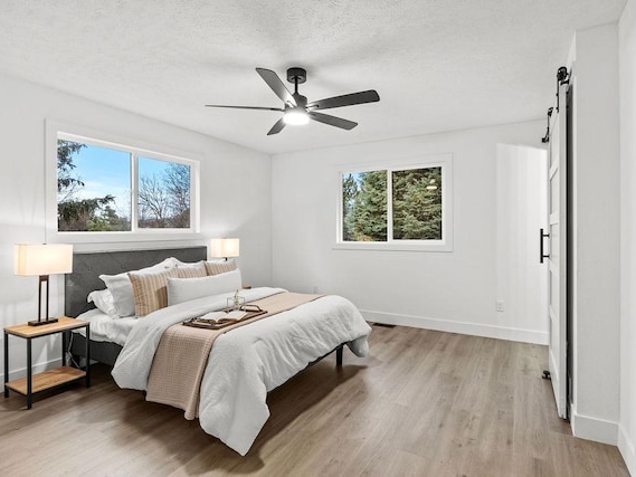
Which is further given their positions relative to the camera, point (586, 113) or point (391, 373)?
point (391, 373)

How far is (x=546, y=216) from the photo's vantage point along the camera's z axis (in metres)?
4.19

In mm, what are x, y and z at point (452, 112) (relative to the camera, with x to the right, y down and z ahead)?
(1435, -1349, 4008)

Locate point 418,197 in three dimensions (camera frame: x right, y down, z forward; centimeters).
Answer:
(137, -56, 510)

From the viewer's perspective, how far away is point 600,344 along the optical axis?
2.27m

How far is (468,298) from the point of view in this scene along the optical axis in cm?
466

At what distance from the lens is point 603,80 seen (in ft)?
7.40

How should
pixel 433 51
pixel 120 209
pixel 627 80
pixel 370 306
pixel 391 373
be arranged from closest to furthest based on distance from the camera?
pixel 627 80 → pixel 433 51 → pixel 391 373 → pixel 120 209 → pixel 370 306

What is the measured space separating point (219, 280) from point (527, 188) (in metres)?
3.55

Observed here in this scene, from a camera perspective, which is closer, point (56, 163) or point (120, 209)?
point (56, 163)

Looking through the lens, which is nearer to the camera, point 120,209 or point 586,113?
point 586,113

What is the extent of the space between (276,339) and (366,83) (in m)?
2.23

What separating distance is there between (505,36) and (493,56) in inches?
11.4

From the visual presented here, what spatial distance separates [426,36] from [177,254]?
3449mm

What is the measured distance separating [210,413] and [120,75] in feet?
8.85

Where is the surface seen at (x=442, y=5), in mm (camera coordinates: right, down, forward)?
(707, -1329, 2135)

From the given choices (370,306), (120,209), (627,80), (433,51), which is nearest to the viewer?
(627,80)

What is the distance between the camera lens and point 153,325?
9.16 ft

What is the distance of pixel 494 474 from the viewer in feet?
6.59

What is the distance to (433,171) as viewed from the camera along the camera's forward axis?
16.3ft

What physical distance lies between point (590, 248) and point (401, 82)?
6.38ft

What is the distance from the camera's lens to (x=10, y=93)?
10.4 feet

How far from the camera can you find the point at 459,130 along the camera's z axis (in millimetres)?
4663
